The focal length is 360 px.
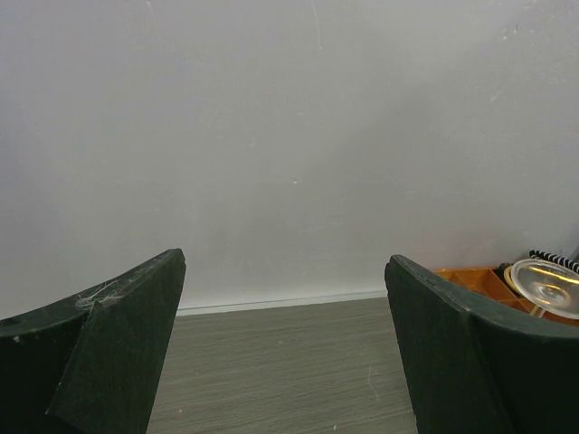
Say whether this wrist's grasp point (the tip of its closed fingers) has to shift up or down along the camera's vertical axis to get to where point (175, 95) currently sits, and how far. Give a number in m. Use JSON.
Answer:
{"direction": "up", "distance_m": 0.159}

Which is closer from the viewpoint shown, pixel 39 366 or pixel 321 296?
pixel 39 366

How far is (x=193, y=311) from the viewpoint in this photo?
23.00 inches

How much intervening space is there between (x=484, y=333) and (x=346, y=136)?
0.441 metres

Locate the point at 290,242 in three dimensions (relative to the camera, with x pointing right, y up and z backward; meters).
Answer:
(0.002, -0.039, -0.578)

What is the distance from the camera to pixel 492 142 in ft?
1.836

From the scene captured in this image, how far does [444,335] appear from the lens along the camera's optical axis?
3.71 inches

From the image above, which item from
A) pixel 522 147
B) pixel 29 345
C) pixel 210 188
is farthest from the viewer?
pixel 522 147

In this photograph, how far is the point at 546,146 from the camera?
593 millimetres

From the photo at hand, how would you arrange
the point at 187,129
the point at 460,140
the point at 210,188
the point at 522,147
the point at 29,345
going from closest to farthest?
the point at 29,345 < the point at 187,129 < the point at 210,188 < the point at 460,140 < the point at 522,147

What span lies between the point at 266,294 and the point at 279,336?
0.088 m

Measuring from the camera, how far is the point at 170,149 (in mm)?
440

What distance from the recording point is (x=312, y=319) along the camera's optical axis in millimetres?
606

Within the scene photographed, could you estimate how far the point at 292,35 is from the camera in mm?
401

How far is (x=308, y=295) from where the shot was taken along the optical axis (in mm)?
655

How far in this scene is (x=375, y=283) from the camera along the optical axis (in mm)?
689

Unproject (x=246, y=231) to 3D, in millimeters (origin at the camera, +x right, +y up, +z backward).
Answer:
(-65, -19, -541)

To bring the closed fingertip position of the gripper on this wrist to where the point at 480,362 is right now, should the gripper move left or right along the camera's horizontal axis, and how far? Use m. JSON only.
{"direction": "right", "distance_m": 0.044}

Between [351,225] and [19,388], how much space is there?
54.9 cm

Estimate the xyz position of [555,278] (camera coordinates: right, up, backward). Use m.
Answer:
(0.239, -0.053, -0.314)

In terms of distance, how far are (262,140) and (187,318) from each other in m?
0.311

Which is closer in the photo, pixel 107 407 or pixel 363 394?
pixel 107 407

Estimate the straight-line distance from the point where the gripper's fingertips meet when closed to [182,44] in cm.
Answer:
32.6

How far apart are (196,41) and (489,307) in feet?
1.286

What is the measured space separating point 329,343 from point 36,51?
533 mm

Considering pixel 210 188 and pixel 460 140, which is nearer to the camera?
pixel 210 188

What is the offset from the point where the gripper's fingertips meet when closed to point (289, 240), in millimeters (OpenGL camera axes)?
(3, -19, -425)
